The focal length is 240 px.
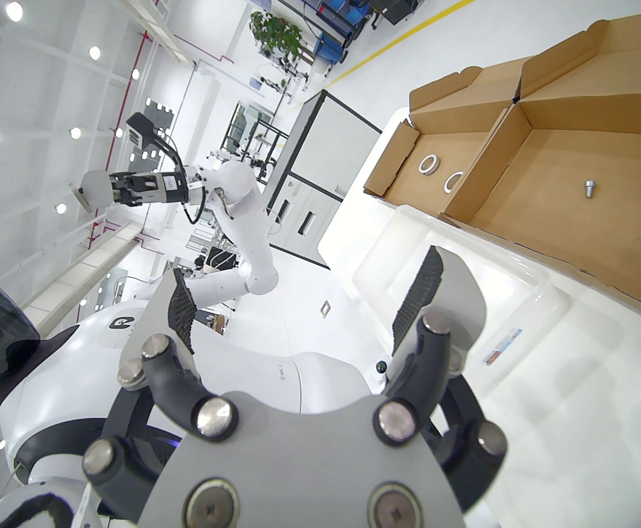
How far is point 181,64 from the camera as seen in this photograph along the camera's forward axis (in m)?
4.785

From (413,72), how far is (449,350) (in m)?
2.914

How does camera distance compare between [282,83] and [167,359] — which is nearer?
[167,359]

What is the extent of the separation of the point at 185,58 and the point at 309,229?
5670mm

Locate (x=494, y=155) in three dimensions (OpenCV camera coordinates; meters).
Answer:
(0.328, -0.180, 0.391)

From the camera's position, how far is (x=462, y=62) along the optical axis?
1588 mm

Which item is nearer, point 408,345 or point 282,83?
point 408,345

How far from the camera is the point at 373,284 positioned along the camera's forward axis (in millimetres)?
553

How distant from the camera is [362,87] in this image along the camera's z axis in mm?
3117

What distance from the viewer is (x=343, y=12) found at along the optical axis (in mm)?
3437

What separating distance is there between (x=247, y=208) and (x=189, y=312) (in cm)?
45.6

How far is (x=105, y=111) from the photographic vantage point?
4.576 metres

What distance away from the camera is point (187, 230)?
571.0cm

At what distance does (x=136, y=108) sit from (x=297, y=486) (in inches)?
274.25

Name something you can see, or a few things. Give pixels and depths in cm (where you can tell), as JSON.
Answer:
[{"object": "rings", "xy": [430, 162]}, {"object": "bin", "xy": [501, 284], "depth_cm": 35.2}]

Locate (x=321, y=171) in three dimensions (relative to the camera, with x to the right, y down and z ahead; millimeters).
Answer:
(62, -383, 1052)

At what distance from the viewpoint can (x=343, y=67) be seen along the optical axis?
3902mm

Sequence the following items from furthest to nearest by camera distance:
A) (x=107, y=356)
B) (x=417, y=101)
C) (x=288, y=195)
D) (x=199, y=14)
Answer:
1. (x=199, y=14)
2. (x=288, y=195)
3. (x=417, y=101)
4. (x=107, y=356)
